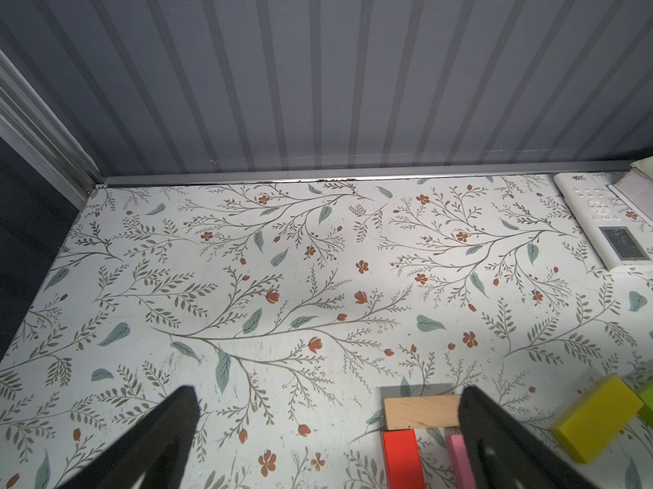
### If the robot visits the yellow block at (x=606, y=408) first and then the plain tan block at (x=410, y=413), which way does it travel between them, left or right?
left

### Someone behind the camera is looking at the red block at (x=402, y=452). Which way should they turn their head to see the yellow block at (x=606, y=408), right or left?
right

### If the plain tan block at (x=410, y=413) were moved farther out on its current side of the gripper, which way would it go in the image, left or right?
right

